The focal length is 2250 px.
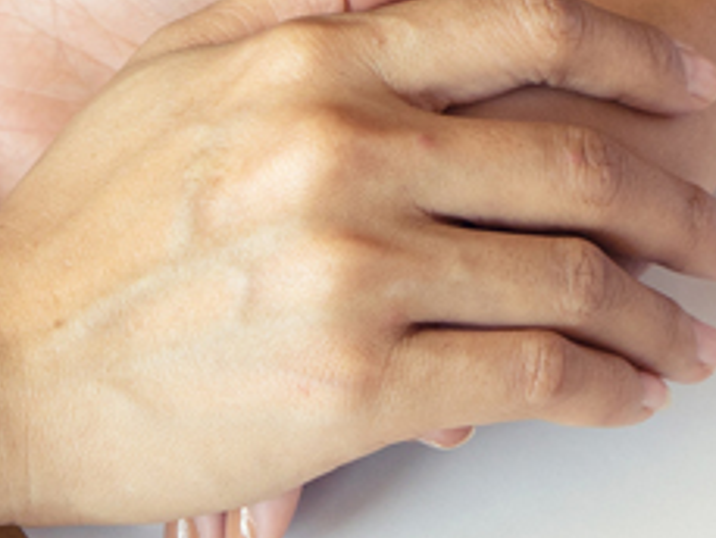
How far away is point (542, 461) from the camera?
660 millimetres

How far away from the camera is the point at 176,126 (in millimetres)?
650

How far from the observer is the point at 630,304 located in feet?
2.08

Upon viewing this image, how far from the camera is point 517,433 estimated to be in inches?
26.3

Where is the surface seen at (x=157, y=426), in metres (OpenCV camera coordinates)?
(-0.05, 0.04, 0.61)

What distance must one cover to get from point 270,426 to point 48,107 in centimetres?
20

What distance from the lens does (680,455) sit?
2.17ft

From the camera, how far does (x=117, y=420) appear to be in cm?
61

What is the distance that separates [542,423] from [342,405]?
92 millimetres

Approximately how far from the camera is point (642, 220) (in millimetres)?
647

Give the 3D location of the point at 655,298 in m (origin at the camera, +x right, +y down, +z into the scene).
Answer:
(0.08, 0.01, 0.64)

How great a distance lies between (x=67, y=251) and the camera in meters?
0.64

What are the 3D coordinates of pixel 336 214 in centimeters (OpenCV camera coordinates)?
(-1, -2, 62)

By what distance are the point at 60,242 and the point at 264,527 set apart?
99 mm

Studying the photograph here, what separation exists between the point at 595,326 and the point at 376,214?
0.07 m

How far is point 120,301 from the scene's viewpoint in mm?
626
